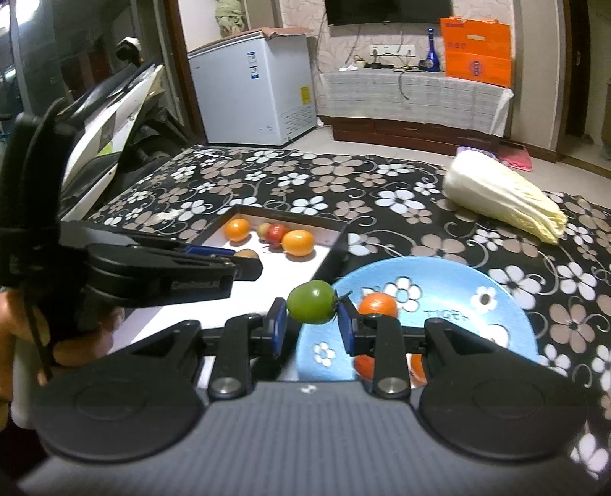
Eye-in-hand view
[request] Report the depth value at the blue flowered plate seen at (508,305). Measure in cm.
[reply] 21.1 cm, roughly.
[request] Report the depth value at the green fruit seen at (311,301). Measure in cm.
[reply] 13.2 cm, roughly.
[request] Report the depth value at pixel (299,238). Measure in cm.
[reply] 33.2 cm, roughly.
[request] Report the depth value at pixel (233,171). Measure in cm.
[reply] 60.5 cm, roughly.
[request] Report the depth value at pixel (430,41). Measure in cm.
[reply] 141.2 cm, roughly.
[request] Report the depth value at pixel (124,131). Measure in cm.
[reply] 97.9 cm, roughly.
